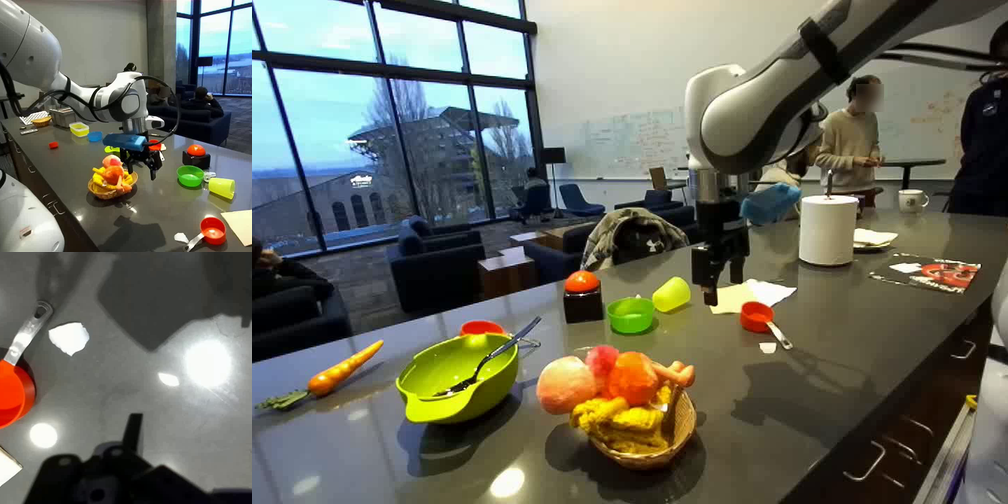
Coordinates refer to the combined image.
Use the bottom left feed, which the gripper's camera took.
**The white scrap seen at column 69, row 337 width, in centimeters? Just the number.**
4.2

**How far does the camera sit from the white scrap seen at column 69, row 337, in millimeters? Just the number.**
329

